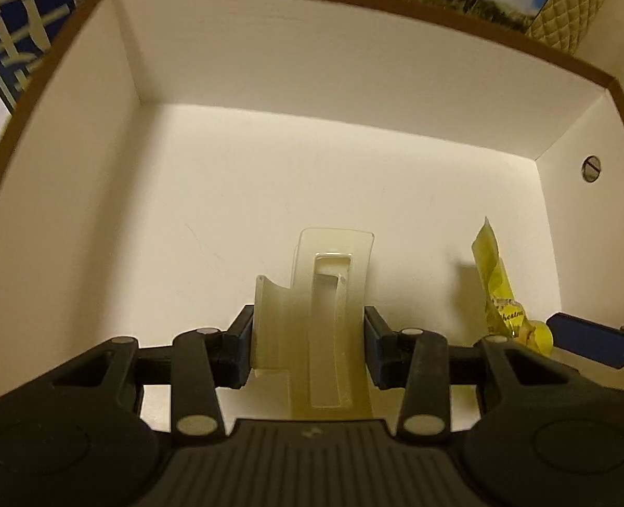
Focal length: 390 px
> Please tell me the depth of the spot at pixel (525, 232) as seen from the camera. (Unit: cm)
27.3 cm.
